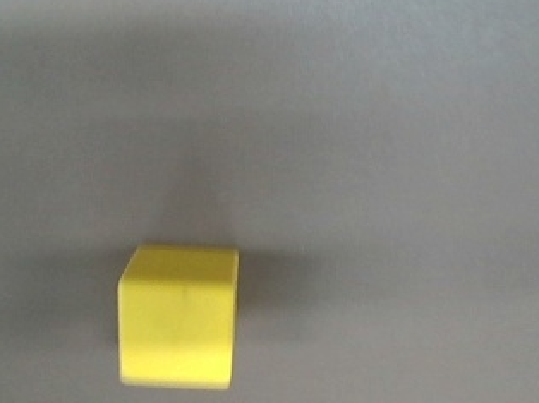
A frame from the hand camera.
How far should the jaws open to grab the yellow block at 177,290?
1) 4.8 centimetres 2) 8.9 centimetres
1
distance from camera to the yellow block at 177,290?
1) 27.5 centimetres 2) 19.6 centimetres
1
